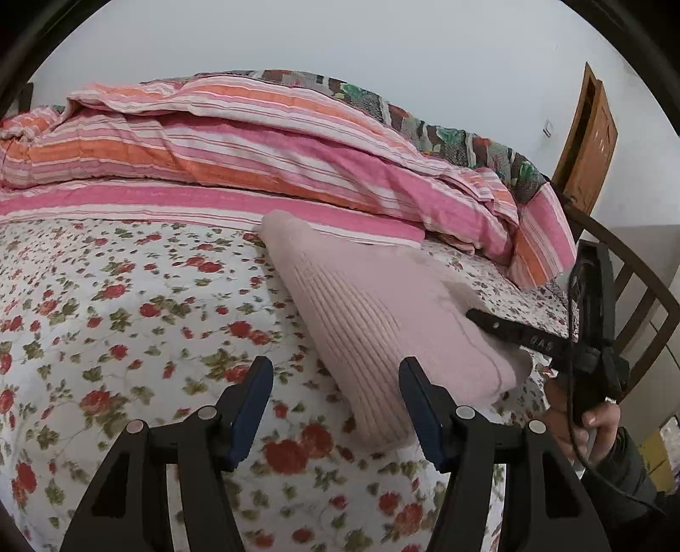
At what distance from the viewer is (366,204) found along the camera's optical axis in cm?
45.7

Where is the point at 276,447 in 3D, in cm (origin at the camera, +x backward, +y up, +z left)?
(-12.2, -8.3, 3.2)

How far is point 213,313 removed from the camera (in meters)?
0.194

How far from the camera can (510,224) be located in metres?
0.576

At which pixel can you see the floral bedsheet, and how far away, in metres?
[128, 323], 0.148 metres

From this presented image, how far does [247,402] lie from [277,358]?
0.095m

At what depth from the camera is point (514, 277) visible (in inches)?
22.30

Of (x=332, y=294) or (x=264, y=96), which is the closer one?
(x=332, y=294)

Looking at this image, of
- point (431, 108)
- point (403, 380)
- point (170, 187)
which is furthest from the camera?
point (431, 108)

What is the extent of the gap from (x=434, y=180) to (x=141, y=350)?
0.555 meters

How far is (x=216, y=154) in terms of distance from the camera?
324 millimetres

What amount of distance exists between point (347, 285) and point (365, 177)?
0.291 m

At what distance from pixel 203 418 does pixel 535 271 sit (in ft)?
2.314

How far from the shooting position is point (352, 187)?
42.4 cm

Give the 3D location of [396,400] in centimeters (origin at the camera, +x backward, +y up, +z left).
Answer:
(-12.6, -5.5, -3.2)

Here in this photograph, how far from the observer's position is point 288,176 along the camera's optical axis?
382 millimetres

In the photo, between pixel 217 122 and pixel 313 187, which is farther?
pixel 313 187

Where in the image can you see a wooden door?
(591, 136)

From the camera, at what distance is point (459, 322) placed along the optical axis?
8.27 inches
